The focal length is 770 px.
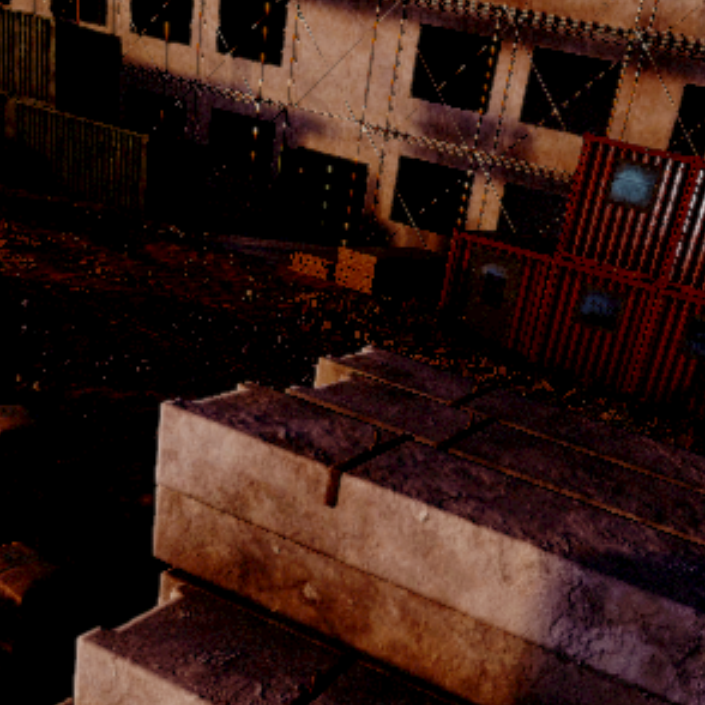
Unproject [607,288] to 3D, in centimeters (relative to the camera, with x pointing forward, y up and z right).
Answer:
(1651, 139, 566)

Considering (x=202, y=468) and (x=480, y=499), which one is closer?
(x=480, y=499)

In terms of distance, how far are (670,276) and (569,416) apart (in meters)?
12.9

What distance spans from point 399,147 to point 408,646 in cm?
2605

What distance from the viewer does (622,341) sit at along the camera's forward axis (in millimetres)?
16456

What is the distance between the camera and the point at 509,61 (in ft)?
82.8

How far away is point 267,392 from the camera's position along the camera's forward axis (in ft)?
12.5

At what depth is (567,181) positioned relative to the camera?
75.2ft

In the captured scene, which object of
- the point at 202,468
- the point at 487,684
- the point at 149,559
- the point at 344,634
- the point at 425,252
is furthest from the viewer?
the point at 425,252

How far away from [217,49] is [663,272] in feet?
68.8

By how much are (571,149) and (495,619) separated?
937 inches

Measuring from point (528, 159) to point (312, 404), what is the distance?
23.2 meters

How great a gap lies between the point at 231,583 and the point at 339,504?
0.75 meters

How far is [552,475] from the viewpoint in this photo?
332cm

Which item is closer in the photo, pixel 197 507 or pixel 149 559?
pixel 197 507

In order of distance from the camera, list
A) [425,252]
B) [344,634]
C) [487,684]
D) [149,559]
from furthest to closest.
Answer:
[425,252] → [149,559] → [344,634] → [487,684]

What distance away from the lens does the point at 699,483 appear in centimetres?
352

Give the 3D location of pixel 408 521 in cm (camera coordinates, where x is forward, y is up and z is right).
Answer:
(289, -65, 22)

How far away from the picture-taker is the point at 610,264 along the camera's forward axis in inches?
648

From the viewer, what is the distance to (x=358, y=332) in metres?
17.6

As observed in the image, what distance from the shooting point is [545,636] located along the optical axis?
8.65ft

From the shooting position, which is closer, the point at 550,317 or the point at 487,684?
the point at 487,684

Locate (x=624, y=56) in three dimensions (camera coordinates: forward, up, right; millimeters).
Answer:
(23111, 8653, 8187)
